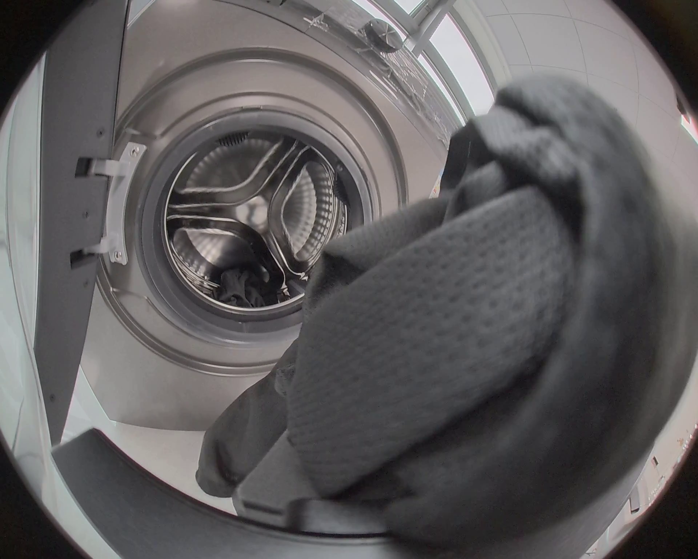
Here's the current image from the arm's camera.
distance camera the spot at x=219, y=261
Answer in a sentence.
Measured from the camera, the spot at x=219, y=261 is 445 millimeters away.
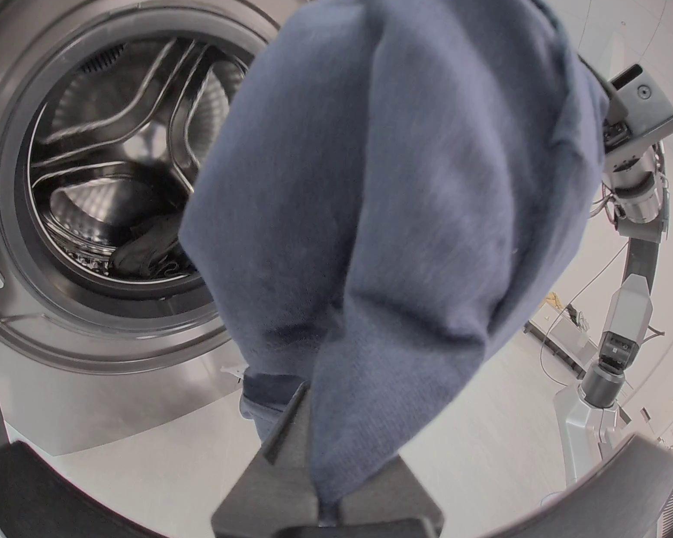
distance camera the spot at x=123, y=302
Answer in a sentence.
Measured from the camera, the spot at x=123, y=302 is 198 millimeters away.
